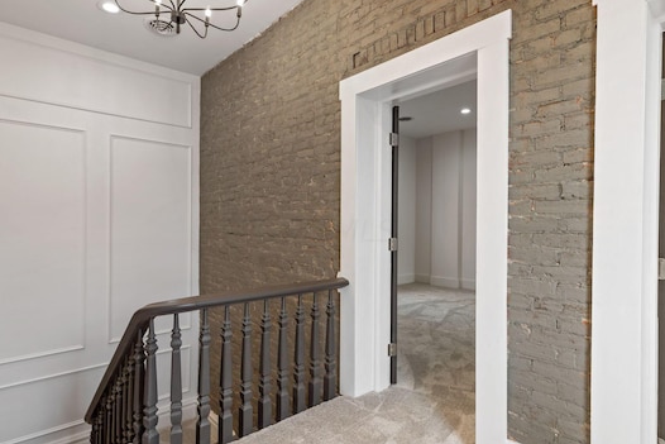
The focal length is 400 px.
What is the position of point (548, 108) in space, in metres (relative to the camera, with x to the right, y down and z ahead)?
(0.93, -0.49, 1.81)

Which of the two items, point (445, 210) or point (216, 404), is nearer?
point (216, 404)

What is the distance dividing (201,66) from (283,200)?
217 cm

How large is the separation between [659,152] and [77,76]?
4.57 meters

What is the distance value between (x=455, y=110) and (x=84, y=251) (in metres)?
5.19

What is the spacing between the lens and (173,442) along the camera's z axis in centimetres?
200

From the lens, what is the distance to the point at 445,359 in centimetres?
356

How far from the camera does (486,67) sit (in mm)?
1997

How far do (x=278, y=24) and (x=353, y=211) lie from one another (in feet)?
6.23

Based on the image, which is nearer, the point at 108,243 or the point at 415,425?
the point at 415,425

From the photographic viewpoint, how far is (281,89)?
3417mm

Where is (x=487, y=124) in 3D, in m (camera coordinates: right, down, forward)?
(0.74, -0.46, 1.98)

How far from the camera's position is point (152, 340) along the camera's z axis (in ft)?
6.35

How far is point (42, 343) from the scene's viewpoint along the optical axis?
3697 mm

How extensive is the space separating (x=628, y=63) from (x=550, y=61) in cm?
30

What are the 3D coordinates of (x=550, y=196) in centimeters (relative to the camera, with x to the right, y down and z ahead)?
(94, -11, 180)

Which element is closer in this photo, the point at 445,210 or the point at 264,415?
the point at 264,415

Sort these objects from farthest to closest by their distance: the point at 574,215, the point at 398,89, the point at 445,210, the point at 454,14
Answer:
the point at 445,210 → the point at 398,89 → the point at 454,14 → the point at 574,215

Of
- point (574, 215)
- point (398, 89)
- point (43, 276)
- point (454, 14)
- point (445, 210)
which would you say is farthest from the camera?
point (445, 210)

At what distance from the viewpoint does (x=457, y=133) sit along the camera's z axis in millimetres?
7445

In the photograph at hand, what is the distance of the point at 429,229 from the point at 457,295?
155cm

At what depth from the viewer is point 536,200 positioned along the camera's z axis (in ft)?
6.04

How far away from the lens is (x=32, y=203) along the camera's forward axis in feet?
12.0
